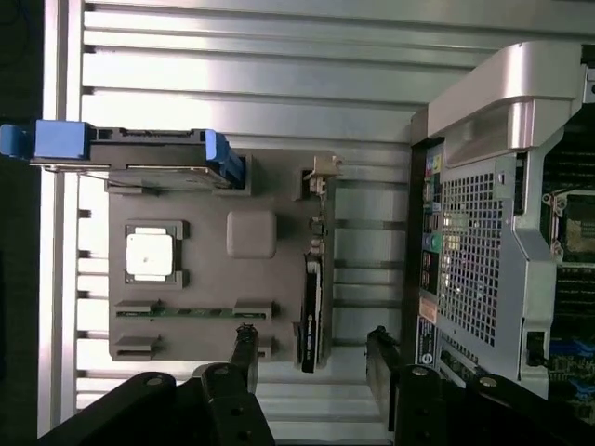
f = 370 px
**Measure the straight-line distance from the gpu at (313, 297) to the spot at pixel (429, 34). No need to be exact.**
Best guess: 11 in.

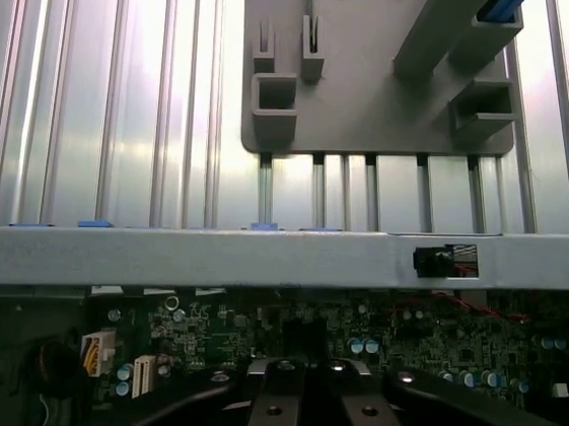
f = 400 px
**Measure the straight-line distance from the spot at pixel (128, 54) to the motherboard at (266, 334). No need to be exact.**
Best guess: 9 in.

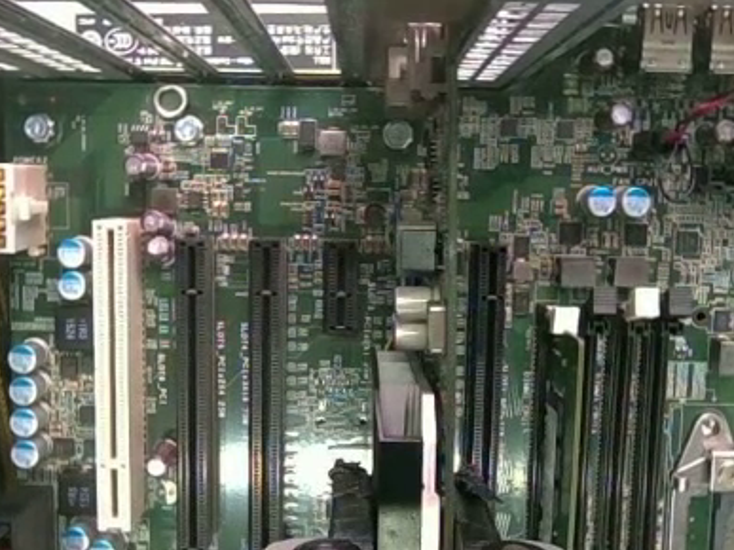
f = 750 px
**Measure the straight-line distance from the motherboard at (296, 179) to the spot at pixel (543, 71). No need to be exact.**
Best guess: 3 in.

